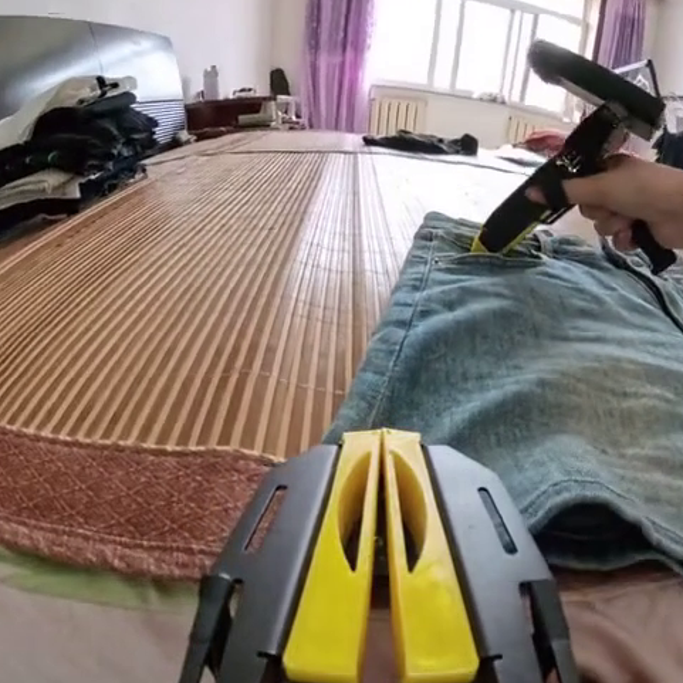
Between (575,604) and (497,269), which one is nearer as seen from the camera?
(575,604)

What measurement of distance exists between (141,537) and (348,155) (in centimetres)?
168.4

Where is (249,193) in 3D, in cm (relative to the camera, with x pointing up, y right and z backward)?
(38.9, -23.9, -102.2)

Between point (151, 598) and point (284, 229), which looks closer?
point (151, 598)

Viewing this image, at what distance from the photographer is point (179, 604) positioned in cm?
19.5

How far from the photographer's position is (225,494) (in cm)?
25.0

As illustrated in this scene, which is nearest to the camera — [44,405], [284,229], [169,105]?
[44,405]

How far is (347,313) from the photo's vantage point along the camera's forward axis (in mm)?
488

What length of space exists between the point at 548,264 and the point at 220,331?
50.0cm

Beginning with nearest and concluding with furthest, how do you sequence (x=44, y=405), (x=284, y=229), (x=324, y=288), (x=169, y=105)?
1. (x=44, y=405)
2. (x=324, y=288)
3. (x=284, y=229)
4. (x=169, y=105)

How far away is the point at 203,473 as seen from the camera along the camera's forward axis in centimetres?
26.5

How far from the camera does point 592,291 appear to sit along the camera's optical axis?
1.718 ft

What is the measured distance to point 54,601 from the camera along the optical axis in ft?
0.624

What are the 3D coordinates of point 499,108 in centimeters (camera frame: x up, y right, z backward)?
(412.3, 253.6, -611.9)

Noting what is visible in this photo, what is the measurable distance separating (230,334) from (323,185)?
2.613 feet

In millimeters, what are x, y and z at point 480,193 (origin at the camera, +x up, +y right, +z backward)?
(472, 414, -1179)

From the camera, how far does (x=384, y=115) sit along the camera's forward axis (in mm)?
6308

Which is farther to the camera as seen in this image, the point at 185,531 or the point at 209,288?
the point at 209,288

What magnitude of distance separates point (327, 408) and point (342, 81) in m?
6.965

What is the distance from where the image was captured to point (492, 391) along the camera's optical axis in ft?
1.116

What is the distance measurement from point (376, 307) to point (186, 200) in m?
0.720

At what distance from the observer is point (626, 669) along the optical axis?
0.155m

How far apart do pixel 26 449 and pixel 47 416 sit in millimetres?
55
